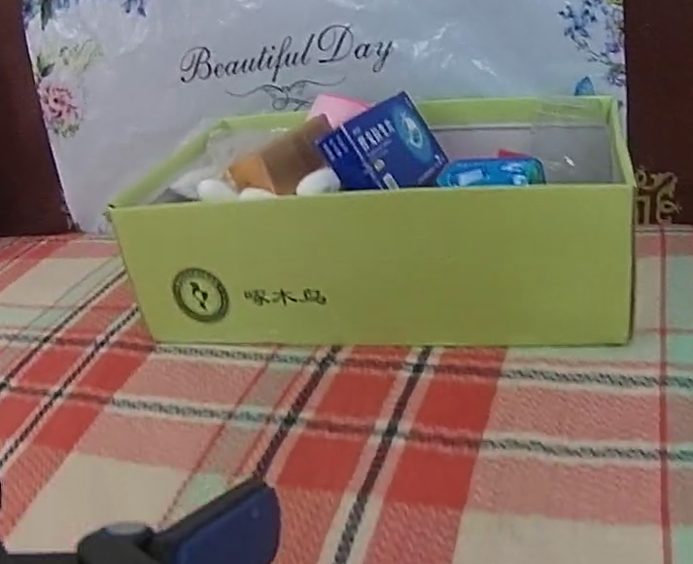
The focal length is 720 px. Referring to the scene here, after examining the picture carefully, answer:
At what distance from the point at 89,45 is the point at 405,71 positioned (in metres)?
0.28

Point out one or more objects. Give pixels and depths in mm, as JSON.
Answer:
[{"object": "blue carton", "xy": [382, 153], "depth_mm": 392}]

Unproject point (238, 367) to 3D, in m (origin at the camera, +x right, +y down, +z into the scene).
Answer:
(-0.059, 0.045, 0.385)

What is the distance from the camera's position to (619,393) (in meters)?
0.31

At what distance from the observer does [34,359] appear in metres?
0.44

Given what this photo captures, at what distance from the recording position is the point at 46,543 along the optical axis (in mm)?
289

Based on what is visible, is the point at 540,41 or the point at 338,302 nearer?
the point at 338,302

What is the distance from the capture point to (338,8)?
475mm

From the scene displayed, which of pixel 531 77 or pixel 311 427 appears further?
pixel 531 77

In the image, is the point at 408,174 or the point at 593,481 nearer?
the point at 593,481

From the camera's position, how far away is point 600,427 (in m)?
0.29

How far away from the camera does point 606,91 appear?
43.5cm

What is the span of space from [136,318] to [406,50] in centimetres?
24.9

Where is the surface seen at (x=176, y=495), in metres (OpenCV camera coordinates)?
(-0.078, 0.092, 0.305)

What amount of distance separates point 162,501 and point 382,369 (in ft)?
0.42

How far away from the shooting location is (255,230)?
0.35 metres

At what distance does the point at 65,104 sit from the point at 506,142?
39.1 cm

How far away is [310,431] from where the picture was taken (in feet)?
1.08
